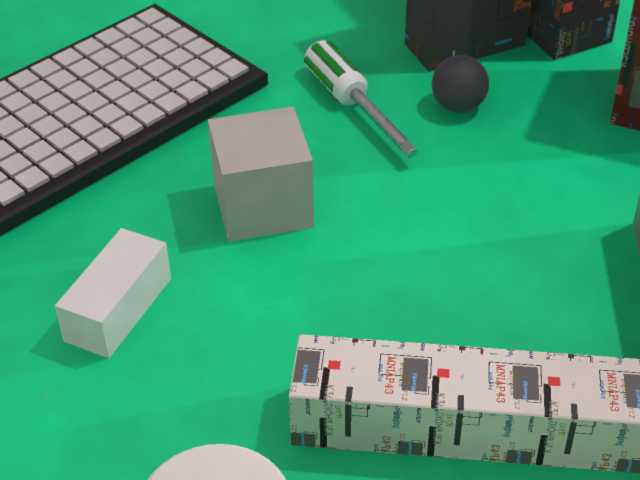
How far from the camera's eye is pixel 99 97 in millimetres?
816

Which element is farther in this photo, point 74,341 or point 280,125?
point 280,125

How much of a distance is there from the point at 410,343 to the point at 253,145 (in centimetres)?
17.4

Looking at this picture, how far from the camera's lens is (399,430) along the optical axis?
600 millimetres

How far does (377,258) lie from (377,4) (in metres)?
0.287

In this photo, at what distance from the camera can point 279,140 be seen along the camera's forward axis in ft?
2.357

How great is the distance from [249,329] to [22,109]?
9.88 inches

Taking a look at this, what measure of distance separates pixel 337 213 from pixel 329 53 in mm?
144

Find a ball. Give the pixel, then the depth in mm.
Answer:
(460, 83), 797 mm

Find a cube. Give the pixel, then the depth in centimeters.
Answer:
(262, 173), 70.2 centimeters

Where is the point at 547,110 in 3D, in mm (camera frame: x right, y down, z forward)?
(160, -91, 826)

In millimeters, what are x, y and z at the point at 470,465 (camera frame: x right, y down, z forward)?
(78, 117, 609)

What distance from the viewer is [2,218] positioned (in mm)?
733

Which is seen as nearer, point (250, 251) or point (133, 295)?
point (133, 295)

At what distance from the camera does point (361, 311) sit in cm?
68.9

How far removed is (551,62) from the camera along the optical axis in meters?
0.868

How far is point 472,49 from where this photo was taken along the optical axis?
86.4cm

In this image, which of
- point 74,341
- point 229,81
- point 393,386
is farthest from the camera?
point 229,81

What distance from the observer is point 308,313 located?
0.689 metres
